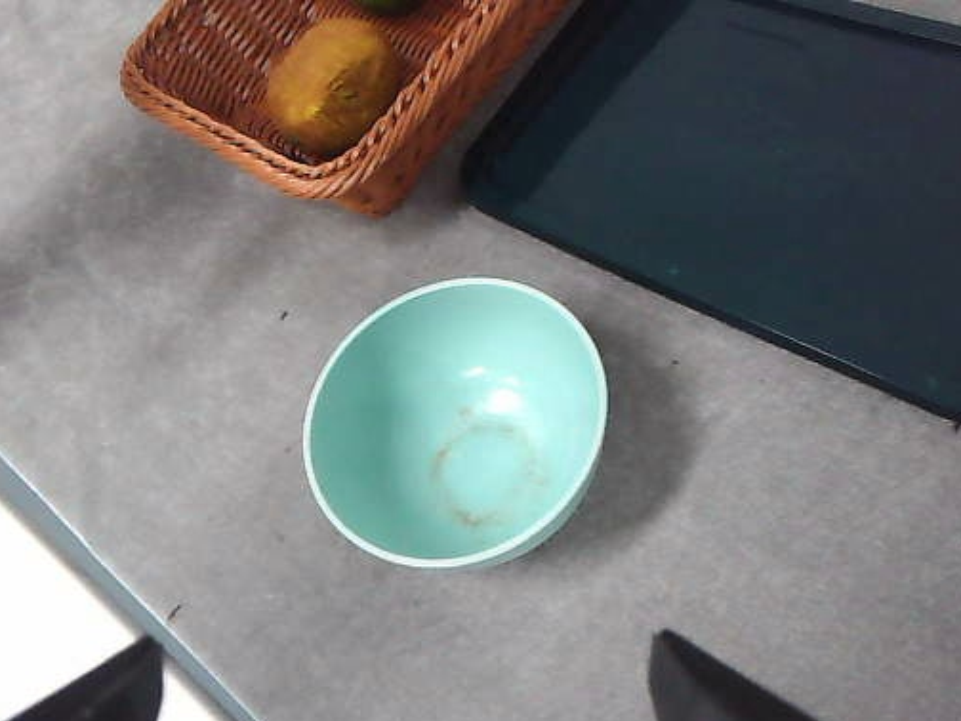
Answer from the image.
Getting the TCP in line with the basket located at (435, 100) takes 1.3 centimetres right and 8.1 centimetres up.
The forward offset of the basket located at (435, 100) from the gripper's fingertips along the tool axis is 31.1 centimetres.
